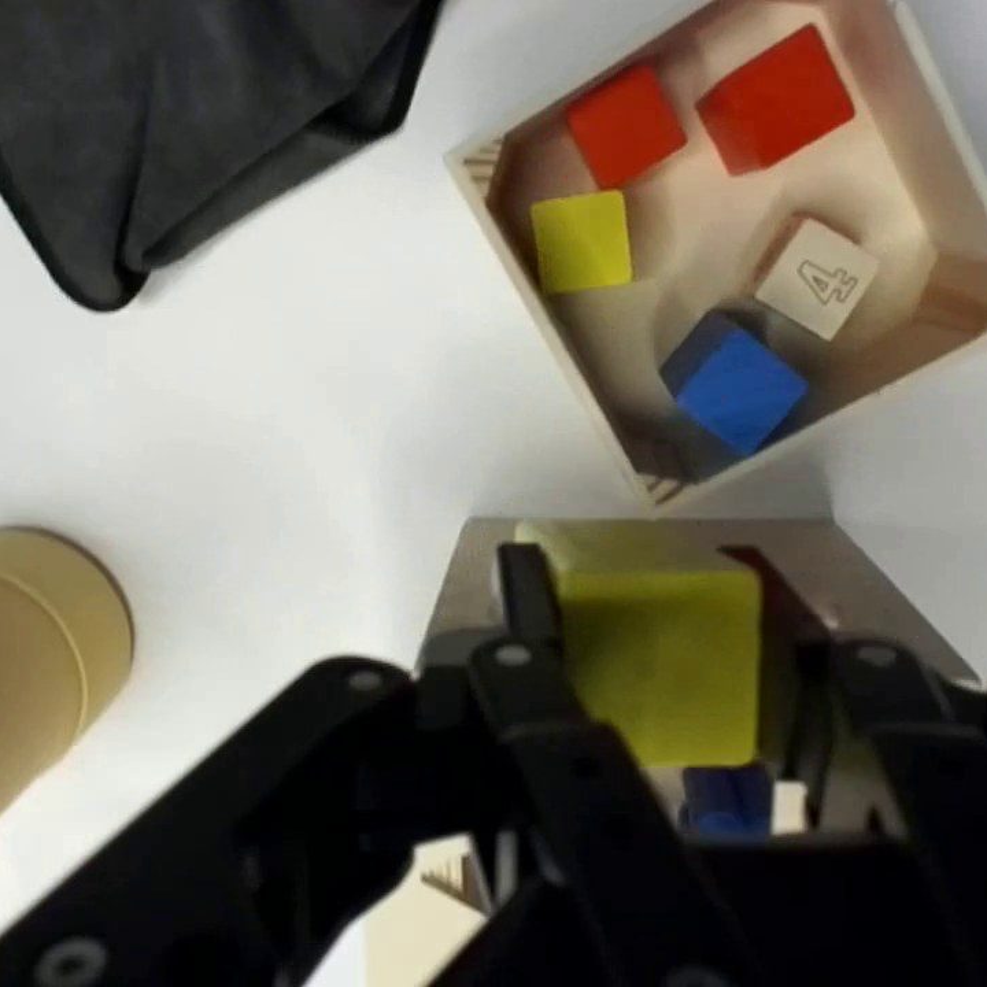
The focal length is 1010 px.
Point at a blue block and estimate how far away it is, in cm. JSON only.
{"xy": [738, 388], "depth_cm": 30.8}
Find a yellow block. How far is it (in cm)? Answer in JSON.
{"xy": [579, 224], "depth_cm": 32.8}
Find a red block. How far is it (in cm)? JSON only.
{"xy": [773, 107], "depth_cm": 29.0}
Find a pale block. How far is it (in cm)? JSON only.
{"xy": [816, 272], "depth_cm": 32.9}
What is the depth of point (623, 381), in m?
0.372
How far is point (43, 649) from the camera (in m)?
0.356
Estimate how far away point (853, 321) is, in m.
0.355
